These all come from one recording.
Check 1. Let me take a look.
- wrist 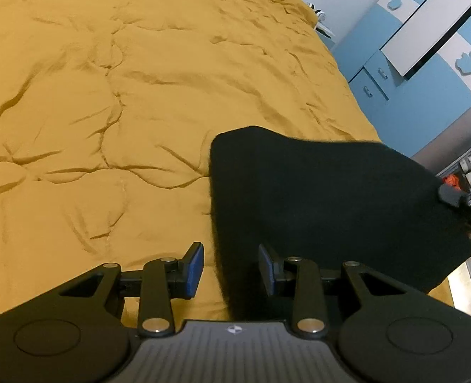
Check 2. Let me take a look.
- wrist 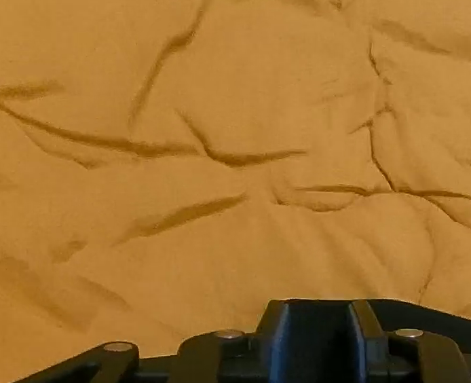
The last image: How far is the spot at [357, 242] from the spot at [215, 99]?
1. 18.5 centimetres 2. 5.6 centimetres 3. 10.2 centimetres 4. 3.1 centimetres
3.
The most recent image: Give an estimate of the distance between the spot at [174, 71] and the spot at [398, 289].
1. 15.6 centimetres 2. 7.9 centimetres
1.
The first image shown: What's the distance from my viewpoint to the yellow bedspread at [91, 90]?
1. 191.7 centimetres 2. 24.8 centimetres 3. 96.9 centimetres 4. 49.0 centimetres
2.
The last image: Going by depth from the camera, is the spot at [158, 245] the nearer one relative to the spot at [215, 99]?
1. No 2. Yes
2.
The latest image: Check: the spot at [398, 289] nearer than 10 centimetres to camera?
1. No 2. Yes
1.
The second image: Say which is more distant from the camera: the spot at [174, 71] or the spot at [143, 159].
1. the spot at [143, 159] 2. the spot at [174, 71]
2.
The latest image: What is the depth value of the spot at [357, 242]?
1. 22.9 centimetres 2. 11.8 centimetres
1.
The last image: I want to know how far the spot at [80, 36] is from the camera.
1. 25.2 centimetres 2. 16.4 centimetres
1.
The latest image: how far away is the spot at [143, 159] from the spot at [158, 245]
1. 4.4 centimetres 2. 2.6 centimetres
1.
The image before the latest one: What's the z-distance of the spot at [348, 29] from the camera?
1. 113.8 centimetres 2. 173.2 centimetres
2.
